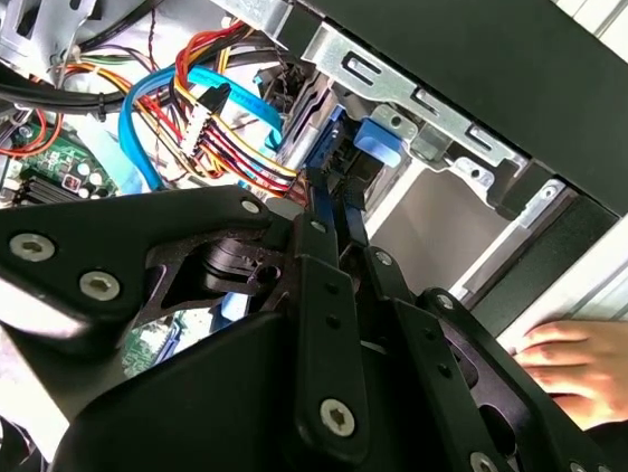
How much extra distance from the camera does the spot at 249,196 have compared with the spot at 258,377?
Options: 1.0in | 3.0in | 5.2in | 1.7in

1.7in

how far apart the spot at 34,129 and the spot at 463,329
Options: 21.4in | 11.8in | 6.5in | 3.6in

11.8in

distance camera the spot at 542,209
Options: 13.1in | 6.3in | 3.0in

6.3in

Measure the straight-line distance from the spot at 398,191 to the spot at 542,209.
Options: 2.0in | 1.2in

2.0in

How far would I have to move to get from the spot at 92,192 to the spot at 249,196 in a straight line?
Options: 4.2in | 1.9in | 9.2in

9.2in

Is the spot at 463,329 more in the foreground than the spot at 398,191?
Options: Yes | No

Yes

